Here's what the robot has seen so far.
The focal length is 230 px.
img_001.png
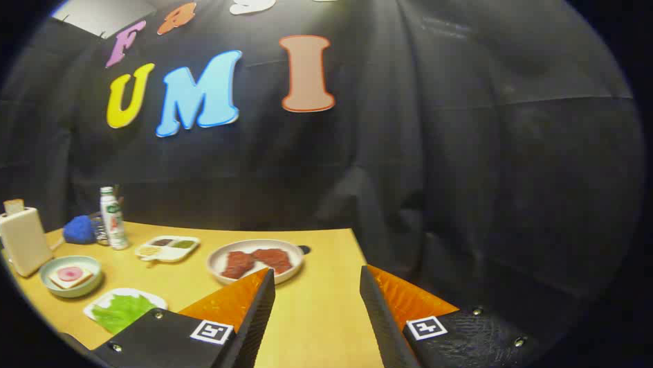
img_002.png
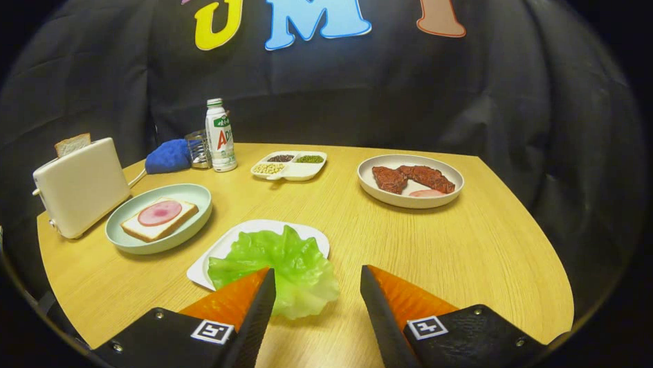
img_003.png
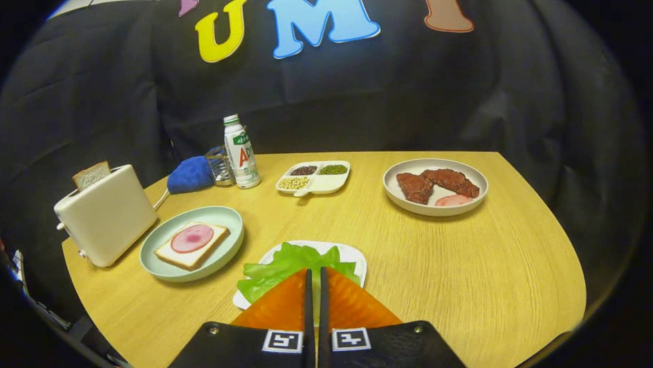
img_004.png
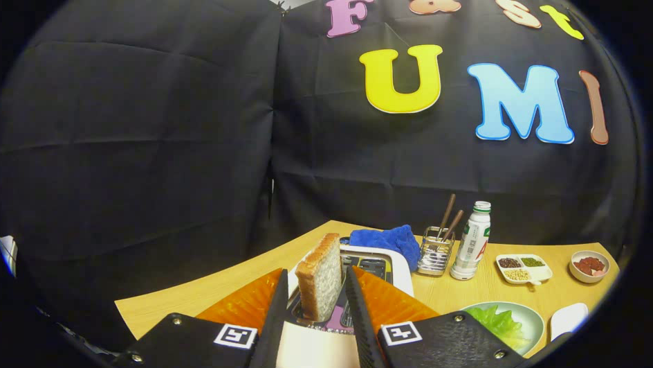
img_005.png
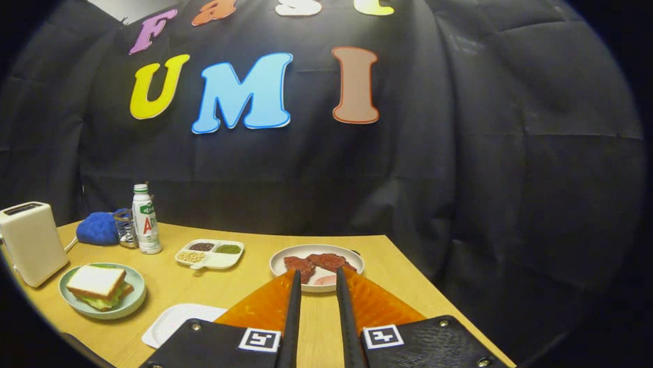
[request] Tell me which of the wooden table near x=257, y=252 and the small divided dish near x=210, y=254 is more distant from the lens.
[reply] The wooden table
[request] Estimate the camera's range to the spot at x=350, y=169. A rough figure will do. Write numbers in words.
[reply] Seven hundred six millimetres
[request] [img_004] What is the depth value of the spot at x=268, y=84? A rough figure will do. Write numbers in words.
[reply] Nine hundred fifty-seven millimetres
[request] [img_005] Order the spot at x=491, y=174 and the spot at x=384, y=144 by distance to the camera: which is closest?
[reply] The spot at x=491, y=174
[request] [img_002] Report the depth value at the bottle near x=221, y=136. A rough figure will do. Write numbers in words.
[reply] Four hundred ninety-three millimetres
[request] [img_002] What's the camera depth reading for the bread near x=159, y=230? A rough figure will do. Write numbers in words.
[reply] Two hundred fifty-five millimetres
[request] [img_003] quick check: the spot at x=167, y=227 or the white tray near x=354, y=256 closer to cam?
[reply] The white tray near x=354, y=256
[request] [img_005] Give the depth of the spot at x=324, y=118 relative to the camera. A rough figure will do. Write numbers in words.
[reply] Six hundred seventy-three millimetres
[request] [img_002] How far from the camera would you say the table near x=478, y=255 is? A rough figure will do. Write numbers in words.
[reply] Two hundred twenty-six millimetres
